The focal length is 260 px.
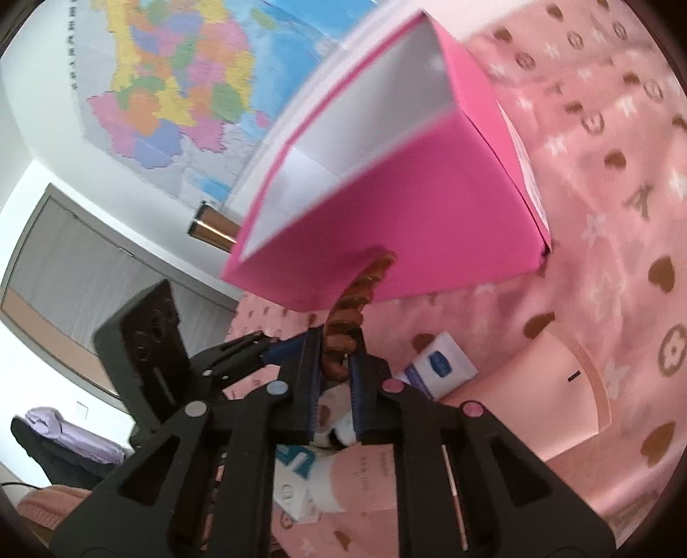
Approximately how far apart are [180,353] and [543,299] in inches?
9.40

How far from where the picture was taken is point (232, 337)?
520 millimetres

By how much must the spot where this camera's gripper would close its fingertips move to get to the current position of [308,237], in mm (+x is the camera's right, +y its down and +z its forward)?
(-15, -54, 15)

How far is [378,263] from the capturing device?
0.434 ft

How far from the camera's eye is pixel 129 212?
100.7 cm

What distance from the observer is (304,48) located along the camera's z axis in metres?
0.25

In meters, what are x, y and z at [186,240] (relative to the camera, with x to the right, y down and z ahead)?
(-0.683, -0.135, 1.096)

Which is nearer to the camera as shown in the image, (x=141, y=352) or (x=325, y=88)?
(x=141, y=352)

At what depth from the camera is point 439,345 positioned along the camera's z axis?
14.3cm

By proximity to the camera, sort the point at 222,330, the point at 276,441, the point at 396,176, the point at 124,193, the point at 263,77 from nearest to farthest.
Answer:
the point at 276,441 < the point at 396,176 < the point at 263,77 < the point at 124,193 < the point at 222,330

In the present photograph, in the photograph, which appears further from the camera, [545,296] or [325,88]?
[325,88]

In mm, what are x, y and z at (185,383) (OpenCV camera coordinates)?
(-111, 86, 163)

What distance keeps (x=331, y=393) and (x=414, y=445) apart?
0.17m

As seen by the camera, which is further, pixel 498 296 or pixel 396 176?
pixel 498 296

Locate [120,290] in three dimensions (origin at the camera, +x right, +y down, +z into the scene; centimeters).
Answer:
(-120.1, 11.9, 113.0)

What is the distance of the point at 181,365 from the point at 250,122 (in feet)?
1.33

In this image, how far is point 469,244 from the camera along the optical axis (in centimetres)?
11.1

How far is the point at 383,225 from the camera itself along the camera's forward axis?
4.57 inches

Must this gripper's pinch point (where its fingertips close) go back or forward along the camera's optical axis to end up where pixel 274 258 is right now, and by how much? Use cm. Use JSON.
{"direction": "forward", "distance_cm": 5.4}

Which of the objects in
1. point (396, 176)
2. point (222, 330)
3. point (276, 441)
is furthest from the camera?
point (222, 330)

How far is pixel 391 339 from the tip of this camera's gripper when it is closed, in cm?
7.0

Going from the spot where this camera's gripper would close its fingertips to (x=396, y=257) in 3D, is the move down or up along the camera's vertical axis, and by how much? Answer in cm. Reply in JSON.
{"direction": "up", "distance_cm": 4.3}

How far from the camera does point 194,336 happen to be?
4.420 ft

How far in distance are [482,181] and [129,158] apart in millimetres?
897

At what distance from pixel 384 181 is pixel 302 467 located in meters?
0.20

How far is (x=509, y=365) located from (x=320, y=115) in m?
0.35

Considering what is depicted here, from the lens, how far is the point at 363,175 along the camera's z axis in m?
0.09
